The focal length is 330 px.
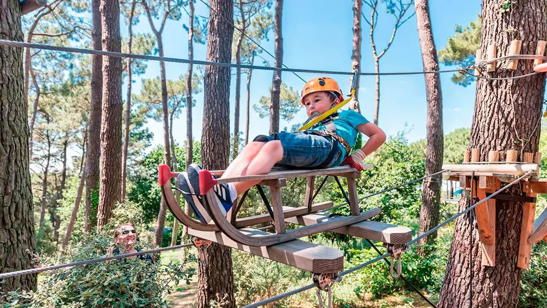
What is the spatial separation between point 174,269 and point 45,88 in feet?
58.3

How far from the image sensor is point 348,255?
7.52 meters

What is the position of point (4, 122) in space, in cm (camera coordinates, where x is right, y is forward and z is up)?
(-215, 263, 25)

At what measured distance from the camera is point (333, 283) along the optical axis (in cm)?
153

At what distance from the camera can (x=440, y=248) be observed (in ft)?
19.2

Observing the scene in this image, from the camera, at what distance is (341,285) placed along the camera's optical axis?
6.21 metres

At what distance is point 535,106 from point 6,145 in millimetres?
4684

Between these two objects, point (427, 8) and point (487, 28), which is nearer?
point (487, 28)

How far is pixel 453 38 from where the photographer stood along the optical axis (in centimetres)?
1443

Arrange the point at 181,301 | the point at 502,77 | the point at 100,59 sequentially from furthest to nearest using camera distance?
the point at 100,59
the point at 181,301
the point at 502,77

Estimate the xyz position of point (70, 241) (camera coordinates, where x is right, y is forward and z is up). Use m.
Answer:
(-3.93, 6.38, -1.69)

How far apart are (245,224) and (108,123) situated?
214 inches

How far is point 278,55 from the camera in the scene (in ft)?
30.9

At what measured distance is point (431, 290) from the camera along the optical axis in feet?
17.4

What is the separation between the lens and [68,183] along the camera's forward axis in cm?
1761

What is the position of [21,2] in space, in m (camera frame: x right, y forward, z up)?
(-2.13, 2.78, 1.27)

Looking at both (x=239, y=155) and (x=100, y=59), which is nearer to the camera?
(x=239, y=155)

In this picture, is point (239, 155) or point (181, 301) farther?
point (181, 301)

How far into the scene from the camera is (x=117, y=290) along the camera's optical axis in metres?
2.66

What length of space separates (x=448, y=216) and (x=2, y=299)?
818 cm

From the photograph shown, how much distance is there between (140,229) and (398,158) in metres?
7.33

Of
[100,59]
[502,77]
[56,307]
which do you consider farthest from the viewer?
[100,59]

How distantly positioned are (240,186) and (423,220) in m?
5.79
